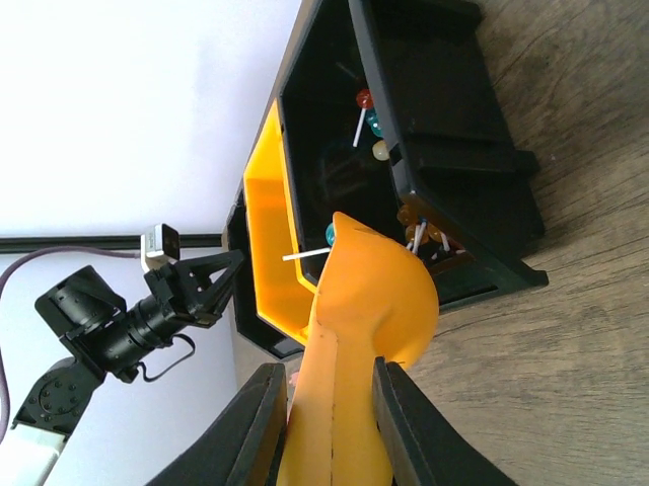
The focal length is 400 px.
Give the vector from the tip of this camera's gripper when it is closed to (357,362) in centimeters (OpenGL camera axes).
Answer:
(0.7, 0.4, -0.4)

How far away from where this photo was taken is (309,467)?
7.3 centimetres

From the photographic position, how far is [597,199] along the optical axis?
15.9cm

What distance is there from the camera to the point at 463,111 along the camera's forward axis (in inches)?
7.03

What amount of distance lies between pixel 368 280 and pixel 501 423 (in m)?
0.132

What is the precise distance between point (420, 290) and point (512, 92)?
0.118m

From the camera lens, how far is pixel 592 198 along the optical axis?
0.161 metres

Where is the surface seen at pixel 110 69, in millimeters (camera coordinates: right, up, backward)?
(-285, 233, -525)

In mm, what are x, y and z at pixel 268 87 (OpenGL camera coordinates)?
(-85, 243, -616)

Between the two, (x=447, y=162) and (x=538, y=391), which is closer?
(x=447, y=162)

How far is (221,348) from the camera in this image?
96.1 cm

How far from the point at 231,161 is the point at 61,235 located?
18.39 inches

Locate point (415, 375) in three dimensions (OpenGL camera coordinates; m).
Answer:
(0.065, -0.092, -0.275)

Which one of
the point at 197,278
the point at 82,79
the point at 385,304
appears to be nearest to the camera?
the point at 385,304

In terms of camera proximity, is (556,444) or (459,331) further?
(459,331)

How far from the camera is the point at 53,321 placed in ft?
1.415

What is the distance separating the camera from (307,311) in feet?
1.156

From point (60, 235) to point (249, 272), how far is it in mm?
675

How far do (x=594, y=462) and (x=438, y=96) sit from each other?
16.9cm

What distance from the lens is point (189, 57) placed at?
53.4cm

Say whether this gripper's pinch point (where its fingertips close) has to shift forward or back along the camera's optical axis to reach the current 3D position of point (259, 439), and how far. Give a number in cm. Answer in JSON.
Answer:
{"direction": "back", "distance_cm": 3.6}

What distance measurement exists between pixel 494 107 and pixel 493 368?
136 millimetres

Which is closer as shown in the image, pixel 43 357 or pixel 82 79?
pixel 82 79

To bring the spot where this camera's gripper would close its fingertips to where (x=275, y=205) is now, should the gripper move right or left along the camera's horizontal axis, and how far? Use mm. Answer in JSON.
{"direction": "left", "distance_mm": 46}

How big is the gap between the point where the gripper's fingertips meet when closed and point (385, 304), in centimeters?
4.9

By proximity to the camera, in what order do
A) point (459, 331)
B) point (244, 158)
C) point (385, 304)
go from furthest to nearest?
point (244, 158) → point (459, 331) → point (385, 304)

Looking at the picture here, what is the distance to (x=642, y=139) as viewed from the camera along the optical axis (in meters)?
0.144
